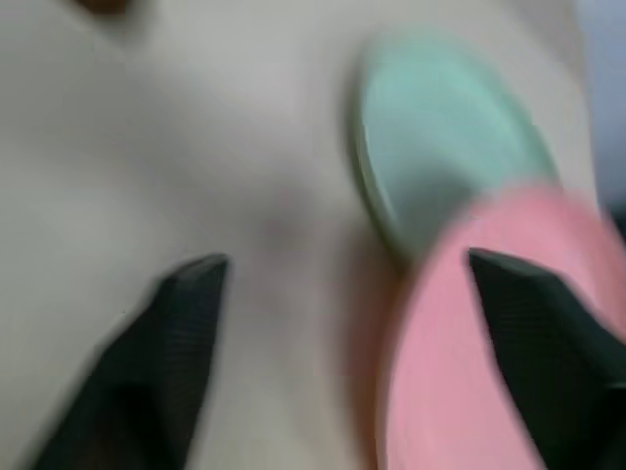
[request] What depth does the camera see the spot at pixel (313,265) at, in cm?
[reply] About 18.7 centimeters.
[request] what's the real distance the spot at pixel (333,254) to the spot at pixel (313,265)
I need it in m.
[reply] About 0.014 meters.
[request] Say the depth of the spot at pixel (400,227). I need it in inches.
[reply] About 8.3 inches.
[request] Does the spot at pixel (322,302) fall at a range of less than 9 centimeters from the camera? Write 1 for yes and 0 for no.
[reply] 0
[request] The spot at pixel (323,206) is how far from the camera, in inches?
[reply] About 7.9 inches.
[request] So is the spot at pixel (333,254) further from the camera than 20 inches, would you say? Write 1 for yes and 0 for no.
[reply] 0
